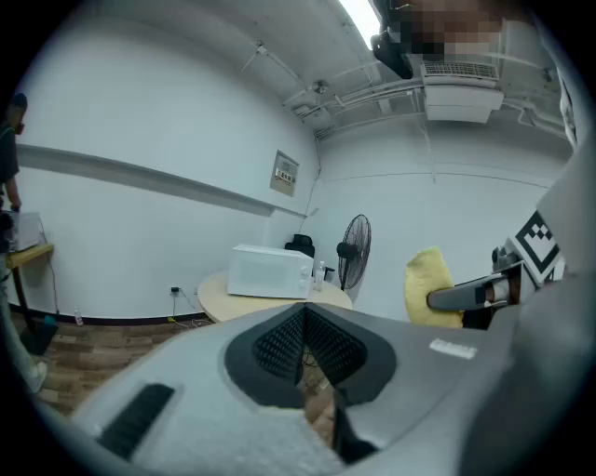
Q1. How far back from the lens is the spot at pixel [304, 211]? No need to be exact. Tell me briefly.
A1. Approximately 7 feet.

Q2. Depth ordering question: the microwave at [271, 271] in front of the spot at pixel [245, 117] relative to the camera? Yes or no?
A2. Yes.

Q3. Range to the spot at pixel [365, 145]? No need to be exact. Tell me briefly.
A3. 6 feet, roughly.

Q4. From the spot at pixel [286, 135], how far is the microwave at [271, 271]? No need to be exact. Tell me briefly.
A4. Roughly 6 feet in a straight line.

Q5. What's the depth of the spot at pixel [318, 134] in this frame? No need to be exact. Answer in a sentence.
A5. That's 7 feet.

